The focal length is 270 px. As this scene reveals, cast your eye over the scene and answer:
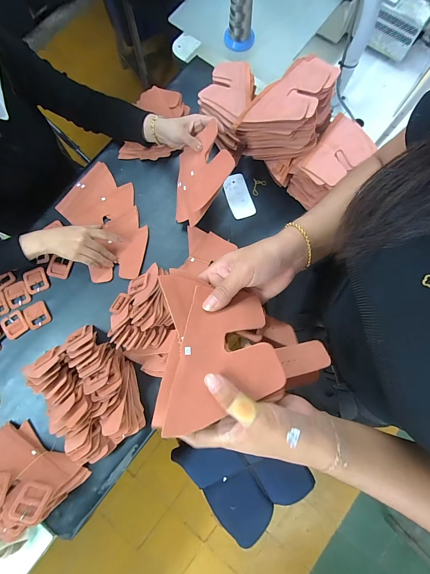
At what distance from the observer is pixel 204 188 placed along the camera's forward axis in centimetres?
51.2

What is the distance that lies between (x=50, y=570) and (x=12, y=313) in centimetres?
120.3

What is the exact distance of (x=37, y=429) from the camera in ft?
1.77

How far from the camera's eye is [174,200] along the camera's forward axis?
0.63 metres

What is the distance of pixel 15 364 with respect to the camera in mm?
564

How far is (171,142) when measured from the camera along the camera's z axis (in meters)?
0.54

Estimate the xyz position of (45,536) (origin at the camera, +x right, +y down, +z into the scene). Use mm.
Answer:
(-310, 455, 495)

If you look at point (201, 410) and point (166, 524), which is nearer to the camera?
point (201, 410)

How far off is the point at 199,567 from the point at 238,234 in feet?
4.50

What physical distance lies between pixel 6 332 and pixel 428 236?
709mm

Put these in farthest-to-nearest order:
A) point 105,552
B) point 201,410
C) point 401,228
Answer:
point 105,552 → point 201,410 → point 401,228

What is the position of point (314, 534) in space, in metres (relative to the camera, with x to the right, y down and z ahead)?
(0.413, 1.028, 1.124)

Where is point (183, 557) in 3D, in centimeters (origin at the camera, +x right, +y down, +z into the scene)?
(-13.0, 111.5, 111.5)

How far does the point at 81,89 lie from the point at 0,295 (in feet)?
1.59

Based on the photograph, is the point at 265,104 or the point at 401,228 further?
the point at 265,104

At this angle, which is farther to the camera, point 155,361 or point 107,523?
point 107,523

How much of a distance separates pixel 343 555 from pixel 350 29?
1.85 meters

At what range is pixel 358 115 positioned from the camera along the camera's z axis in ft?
2.31

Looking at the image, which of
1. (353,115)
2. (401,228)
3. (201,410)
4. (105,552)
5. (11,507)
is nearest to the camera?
(401,228)

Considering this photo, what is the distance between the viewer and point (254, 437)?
0.766 feet

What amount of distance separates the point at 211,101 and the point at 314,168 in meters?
0.26

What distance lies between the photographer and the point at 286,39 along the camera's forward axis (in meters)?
0.75

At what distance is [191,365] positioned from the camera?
0.26 m
